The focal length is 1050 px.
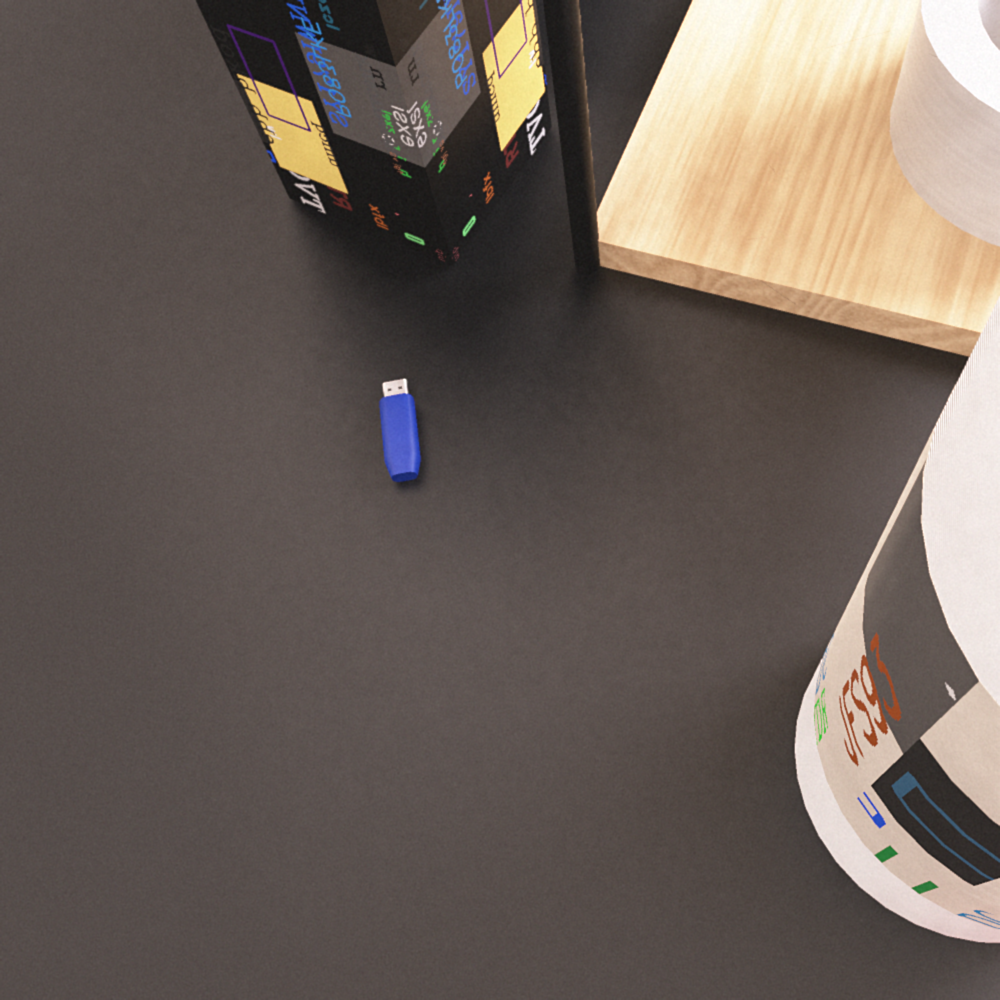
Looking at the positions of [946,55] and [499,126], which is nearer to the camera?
[946,55]

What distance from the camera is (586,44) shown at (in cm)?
40.4

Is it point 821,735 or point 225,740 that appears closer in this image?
point 821,735

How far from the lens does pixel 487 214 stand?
14.68 inches

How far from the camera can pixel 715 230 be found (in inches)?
13.49

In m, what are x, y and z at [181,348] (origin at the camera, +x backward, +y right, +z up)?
(-0.370, -0.112, 0.053)

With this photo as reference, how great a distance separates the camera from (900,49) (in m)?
0.363

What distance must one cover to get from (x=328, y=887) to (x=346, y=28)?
234 mm

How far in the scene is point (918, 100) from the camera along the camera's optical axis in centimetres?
31.8

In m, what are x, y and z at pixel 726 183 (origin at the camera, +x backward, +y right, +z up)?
(-0.350, 0.076, 0.106)

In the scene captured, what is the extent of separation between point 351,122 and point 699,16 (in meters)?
0.146

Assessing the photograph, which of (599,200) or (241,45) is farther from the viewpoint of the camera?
(599,200)

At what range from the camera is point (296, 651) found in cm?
31.6

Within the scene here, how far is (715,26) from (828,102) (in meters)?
0.054

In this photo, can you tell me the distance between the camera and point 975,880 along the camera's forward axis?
0.191 meters

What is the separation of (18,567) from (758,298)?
0.257 meters

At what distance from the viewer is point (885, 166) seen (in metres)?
0.344
